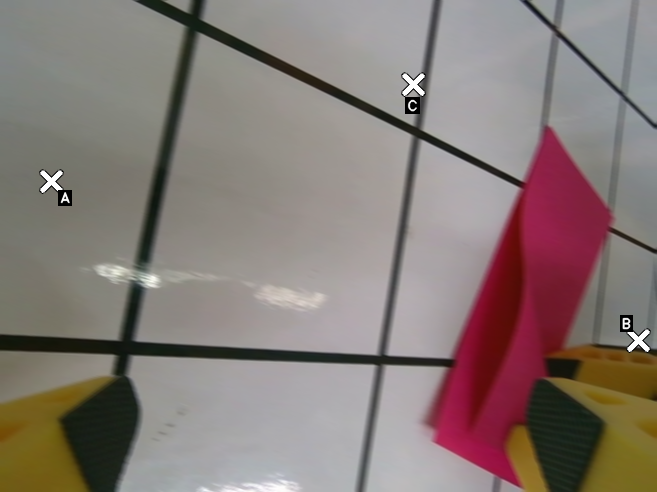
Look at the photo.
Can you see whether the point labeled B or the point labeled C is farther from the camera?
Probably the point labeled B.

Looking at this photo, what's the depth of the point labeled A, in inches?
I'd estimate 4.1 in.

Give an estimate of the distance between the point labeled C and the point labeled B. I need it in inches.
Estimated: 11.9 in.

